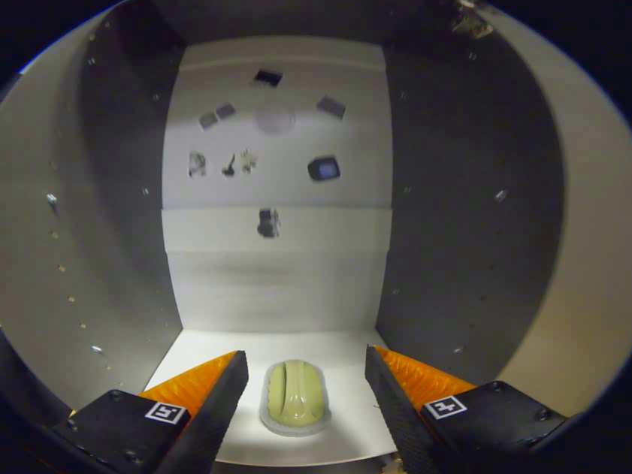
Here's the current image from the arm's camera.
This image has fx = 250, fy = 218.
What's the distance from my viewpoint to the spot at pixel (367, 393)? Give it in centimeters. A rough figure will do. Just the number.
24
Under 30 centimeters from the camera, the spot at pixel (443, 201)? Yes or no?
yes
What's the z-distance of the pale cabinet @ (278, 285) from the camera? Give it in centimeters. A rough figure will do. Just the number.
37
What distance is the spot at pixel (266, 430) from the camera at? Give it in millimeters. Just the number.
176
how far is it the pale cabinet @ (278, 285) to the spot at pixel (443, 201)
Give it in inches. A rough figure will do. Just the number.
11
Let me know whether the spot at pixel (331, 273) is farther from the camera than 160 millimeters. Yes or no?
yes
